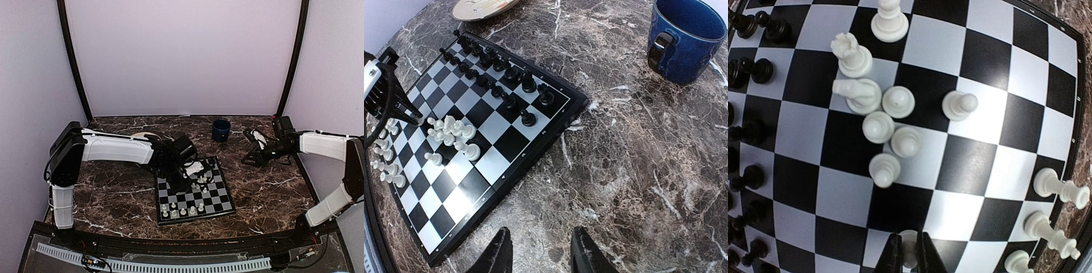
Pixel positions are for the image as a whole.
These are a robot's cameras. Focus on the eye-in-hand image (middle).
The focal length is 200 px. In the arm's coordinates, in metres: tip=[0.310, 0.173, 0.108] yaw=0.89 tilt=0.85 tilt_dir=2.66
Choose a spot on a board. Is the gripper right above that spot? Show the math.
Board: pixel (509, 142)
Going straight down, the gripper lands at: (563, 223)
Error right in the image: about -0.055 m
Error up in the image: about 0.087 m
Image right, in the arm's axes = (cos(yaw), sin(yaw)) = (cos(0.89), sin(0.89)) = (0.629, 0.777)
Image up, in the arm's axes = (-sin(yaw), cos(yaw)) = (-0.777, 0.629)
Move = error right * image right + error up * image up = -0.055 * (0.629, 0.777) + 0.087 * (-0.777, 0.629) = (-0.102, 0.012) m
New position = tip + move = (0.310, 0.173) + (-0.102, 0.012) = (0.208, 0.185) m
Distance to move = sqrt((-0.102)^2 + 0.012^2) = 0.103 m
Lined up (within 0.02 m)? 0.103 >= 0.02, so no
